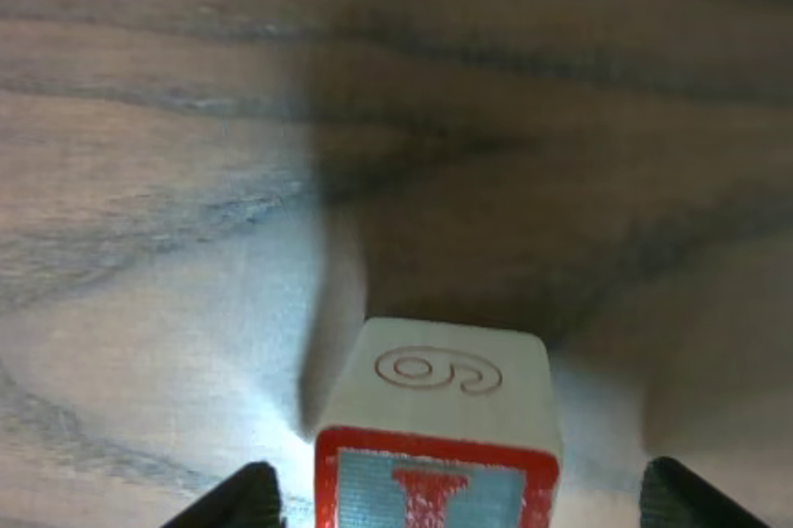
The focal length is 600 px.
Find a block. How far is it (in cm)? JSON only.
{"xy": [440, 429], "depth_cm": 7.1}
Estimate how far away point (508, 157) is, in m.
0.087
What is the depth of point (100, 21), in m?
0.084
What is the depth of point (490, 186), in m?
0.089
